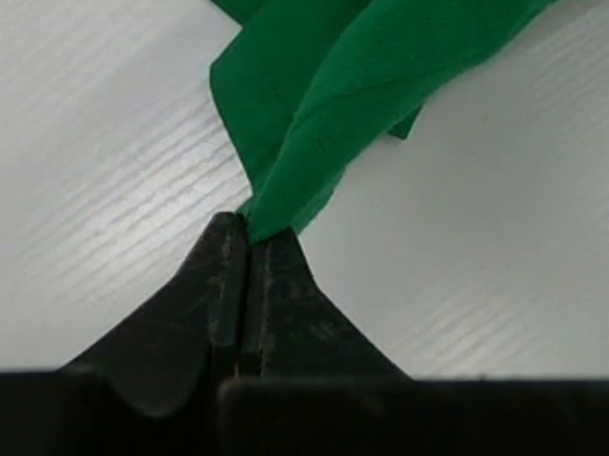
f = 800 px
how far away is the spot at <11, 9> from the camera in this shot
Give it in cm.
I'd say 26.4 cm.
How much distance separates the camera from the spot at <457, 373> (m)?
Looks like 0.273 m.
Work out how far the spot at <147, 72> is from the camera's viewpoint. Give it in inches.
10.4 in.
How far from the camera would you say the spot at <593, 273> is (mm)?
I'd say 265 mm.
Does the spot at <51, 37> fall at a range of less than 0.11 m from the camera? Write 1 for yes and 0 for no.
0
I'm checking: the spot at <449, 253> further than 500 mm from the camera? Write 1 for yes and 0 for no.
0
